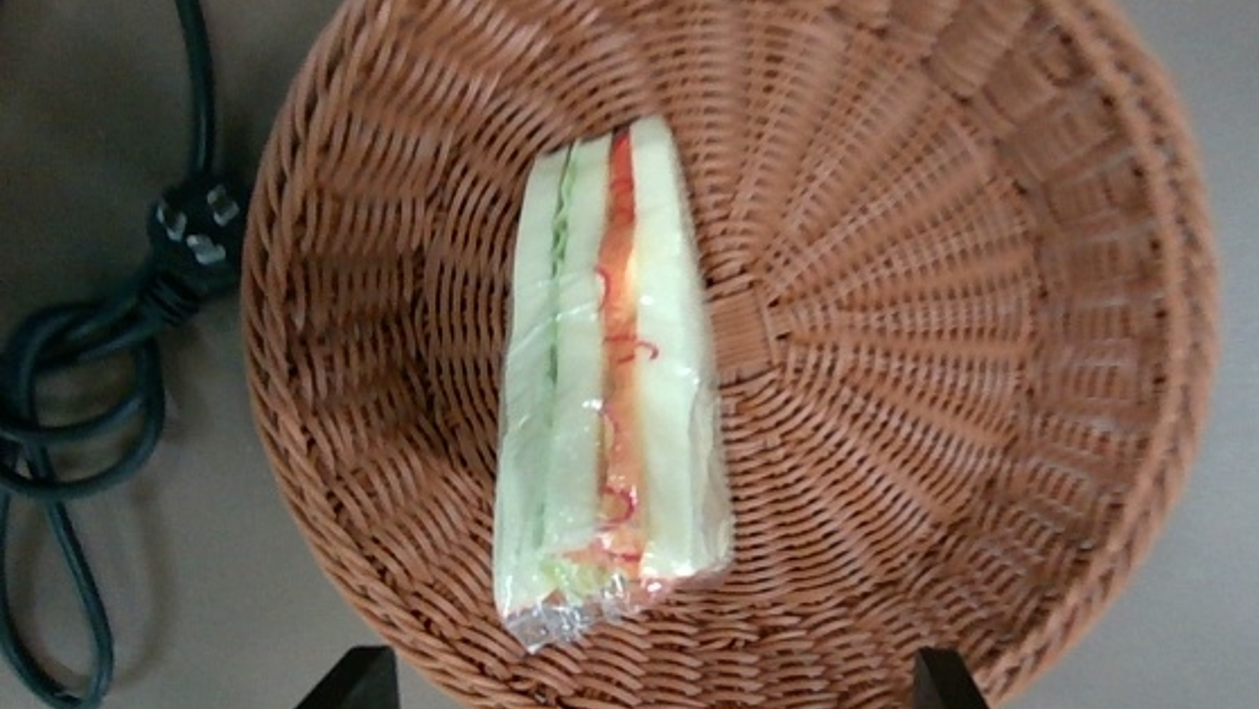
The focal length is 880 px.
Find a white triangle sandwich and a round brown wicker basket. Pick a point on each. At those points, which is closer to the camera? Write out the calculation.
White triangle sandwich: at (612, 394), depth ≈ 22.3 cm
Round brown wicker basket: at (993, 258), depth ≈ 29.7 cm
Depths: 22.3 < 29.7
Closer: white triangle sandwich
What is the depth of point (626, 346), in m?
0.231
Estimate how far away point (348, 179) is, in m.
0.270
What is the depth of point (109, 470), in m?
0.315
